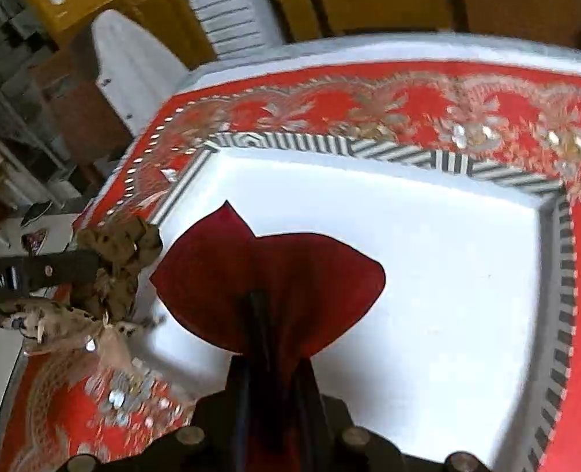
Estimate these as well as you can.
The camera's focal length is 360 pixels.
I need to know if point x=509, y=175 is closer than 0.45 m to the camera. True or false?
true
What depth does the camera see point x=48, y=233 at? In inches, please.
73.6 in
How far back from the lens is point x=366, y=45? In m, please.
0.465 m
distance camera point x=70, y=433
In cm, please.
22.9 cm
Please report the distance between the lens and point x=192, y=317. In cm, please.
12.1 cm
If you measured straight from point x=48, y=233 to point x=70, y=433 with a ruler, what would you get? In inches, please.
84.0 in
